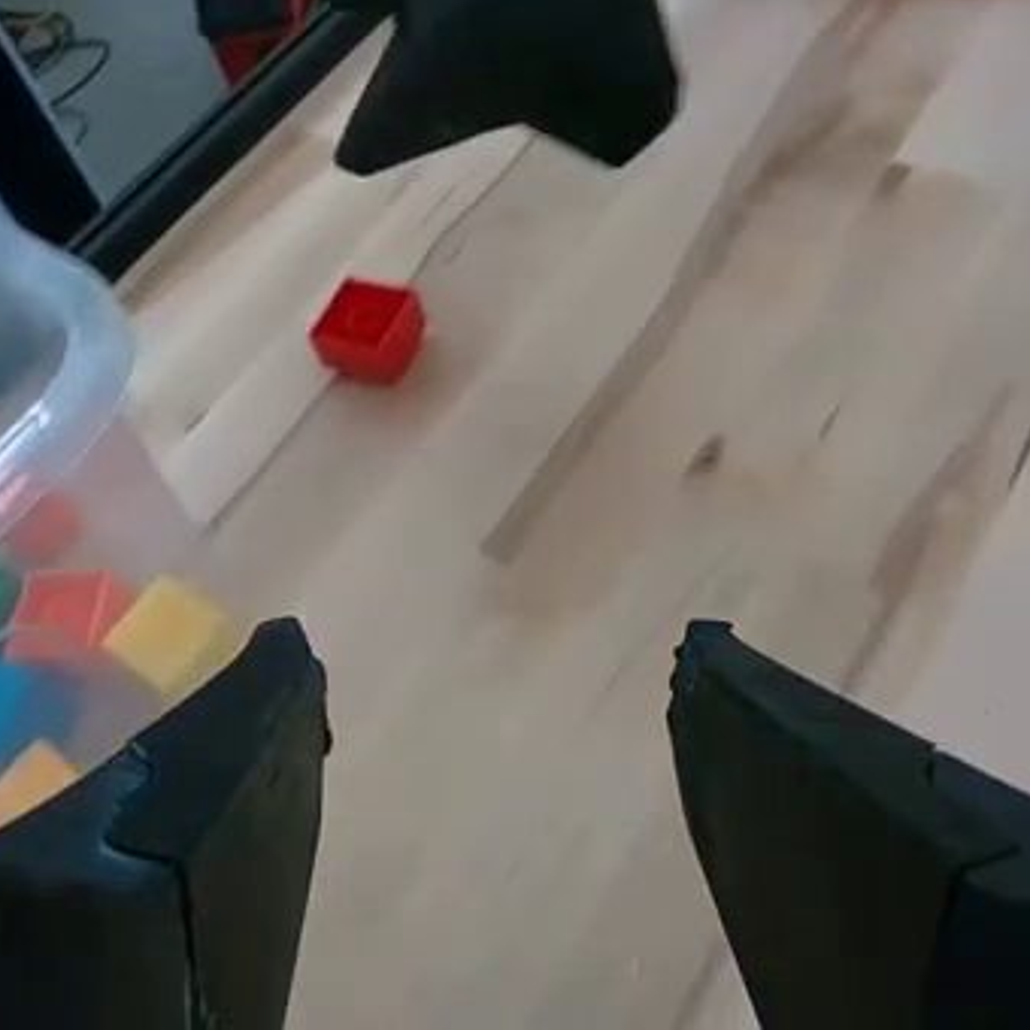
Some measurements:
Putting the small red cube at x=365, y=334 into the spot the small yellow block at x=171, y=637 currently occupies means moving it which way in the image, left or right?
left
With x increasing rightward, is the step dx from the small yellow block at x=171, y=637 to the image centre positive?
yes
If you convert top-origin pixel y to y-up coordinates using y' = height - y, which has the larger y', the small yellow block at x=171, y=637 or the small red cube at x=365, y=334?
the small red cube
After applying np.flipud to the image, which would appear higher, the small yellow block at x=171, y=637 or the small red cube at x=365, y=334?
the small yellow block
